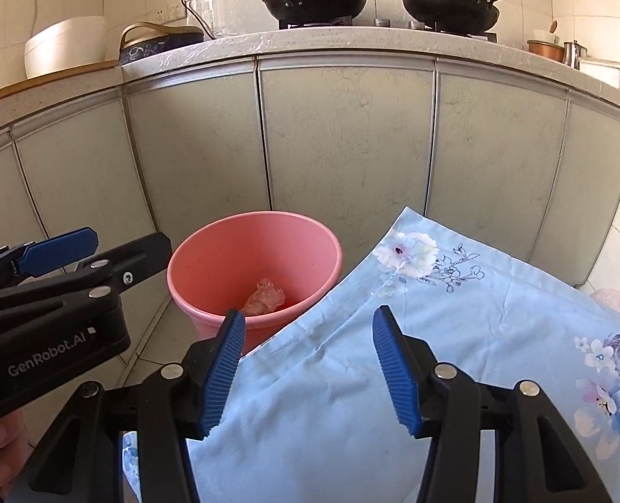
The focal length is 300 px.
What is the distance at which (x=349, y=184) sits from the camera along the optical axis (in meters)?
0.705

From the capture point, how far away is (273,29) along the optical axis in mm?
942

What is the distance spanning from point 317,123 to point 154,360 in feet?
2.579

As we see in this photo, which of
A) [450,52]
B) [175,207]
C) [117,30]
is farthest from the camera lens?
[117,30]

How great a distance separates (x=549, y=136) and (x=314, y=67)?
618mm

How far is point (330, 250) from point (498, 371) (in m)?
0.253

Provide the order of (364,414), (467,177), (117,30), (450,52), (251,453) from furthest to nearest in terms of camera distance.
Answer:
(117,30) → (467,177) → (450,52) → (364,414) → (251,453)

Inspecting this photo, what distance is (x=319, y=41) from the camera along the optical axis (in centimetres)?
50.4

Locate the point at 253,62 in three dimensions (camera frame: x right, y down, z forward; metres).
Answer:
(-0.123, -0.412, 0.552)

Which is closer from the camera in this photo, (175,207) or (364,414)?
(364,414)

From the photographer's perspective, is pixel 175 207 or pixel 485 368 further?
pixel 175 207

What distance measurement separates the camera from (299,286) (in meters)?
0.495

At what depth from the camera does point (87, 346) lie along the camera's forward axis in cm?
6.9

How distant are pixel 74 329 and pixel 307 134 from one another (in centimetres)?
64.9

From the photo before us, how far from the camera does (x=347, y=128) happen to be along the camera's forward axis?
62.5cm

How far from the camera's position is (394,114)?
0.592 meters

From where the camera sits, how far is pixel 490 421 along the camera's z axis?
6.3cm

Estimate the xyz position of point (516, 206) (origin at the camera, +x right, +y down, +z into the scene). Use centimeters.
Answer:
(56.5, -11.6, 67.6)

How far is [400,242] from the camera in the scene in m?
0.382

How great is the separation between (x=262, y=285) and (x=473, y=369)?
0.345m

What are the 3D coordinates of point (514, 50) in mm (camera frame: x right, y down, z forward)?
(459, -441, 437)

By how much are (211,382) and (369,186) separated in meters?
0.675

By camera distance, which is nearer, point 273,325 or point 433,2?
point 273,325
